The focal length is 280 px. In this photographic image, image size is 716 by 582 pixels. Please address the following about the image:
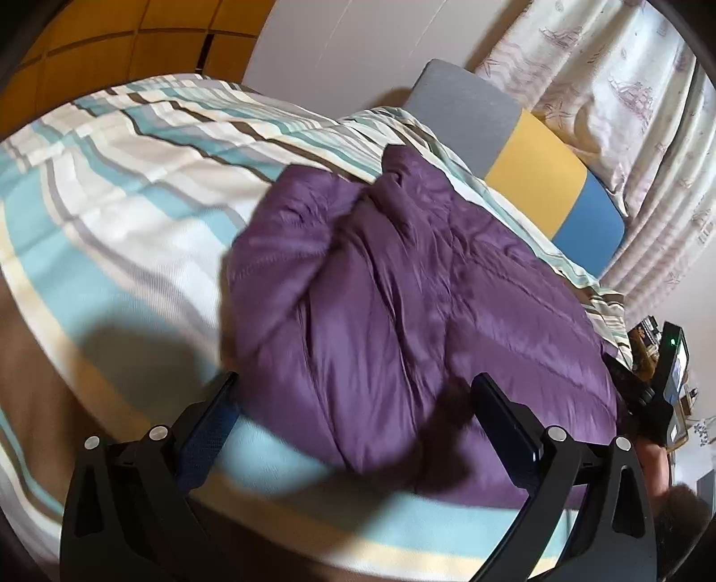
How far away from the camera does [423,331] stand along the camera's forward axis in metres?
0.119

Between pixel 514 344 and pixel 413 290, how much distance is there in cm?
6.4

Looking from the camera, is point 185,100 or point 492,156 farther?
point 492,156

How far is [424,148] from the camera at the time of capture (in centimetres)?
67.9

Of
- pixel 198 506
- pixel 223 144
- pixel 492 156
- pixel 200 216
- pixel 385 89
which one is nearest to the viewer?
pixel 198 506

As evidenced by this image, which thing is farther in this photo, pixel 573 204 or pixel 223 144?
pixel 573 204

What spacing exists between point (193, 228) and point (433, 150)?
82.3cm

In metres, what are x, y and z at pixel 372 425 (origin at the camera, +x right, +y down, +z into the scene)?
(0.005, 0.047, 0.095)

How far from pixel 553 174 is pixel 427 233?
1013 mm

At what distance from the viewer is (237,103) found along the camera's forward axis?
13.04 inches

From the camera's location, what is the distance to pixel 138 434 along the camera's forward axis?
73mm

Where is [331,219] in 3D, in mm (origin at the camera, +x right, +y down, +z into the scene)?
(-17, -50, 166)

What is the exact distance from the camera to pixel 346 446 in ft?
0.297

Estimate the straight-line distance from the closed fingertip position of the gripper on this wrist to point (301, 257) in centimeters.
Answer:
6.2

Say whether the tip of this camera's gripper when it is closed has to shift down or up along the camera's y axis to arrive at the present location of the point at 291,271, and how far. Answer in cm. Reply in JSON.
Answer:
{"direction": "up", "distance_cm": 4.7}

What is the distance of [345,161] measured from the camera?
1.014 ft

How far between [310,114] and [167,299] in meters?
0.435

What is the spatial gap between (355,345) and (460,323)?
0.057 metres

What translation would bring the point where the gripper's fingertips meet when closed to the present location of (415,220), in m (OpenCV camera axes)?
(0.033, -0.081, 0.025)

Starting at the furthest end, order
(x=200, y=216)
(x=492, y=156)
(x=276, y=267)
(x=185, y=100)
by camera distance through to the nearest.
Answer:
(x=492, y=156) > (x=185, y=100) > (x=200, y=216) > (x=276, y=267)

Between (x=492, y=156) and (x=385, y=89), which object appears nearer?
(x=492, y=156)

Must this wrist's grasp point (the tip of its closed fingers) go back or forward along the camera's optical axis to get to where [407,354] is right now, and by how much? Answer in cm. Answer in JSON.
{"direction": "back", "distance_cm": 2.0}

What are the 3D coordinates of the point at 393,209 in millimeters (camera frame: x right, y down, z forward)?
(21, -54, 159)

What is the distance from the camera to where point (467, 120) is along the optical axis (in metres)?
0.753

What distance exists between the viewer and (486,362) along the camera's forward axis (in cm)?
11.9

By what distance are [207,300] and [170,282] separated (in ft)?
0.079

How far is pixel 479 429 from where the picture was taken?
99mm
